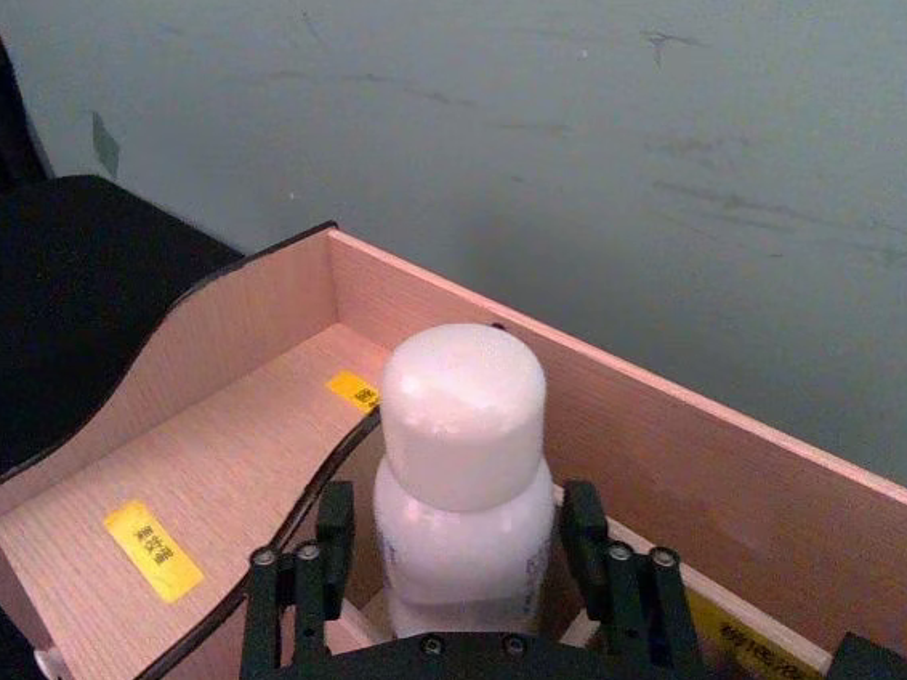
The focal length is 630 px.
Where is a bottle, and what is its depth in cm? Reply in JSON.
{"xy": [463, 509], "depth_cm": 13.4}
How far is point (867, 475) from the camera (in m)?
0.173
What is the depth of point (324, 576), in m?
0.135
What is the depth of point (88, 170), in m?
0.788
